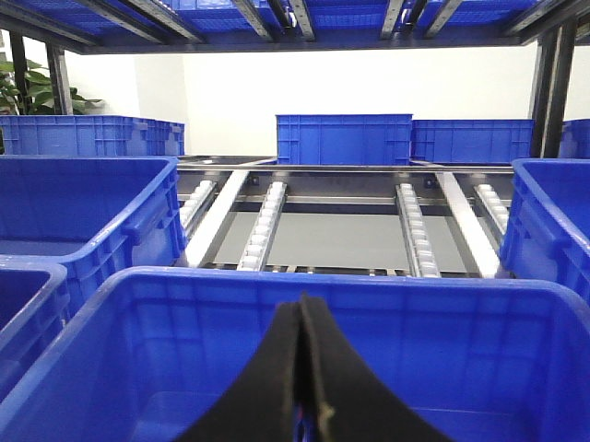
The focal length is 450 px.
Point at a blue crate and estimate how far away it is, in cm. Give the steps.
Position in the image: (375, 140)
Opposite edges: (277, 139), (409, 139)
Size in the image = 409 - 277 = 132 px
True size ≈ 41.9 cm
Depth = focal length * true size / size in the image = 450 * 41.9 / 132 = 142.8 cm
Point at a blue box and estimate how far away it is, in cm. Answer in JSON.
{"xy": [486, 356], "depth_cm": 44.6}
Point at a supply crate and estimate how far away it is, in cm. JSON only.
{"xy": [99, 216], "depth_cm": 80.7}
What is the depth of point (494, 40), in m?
1.920
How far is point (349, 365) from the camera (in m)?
0.082
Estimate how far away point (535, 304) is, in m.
0.416
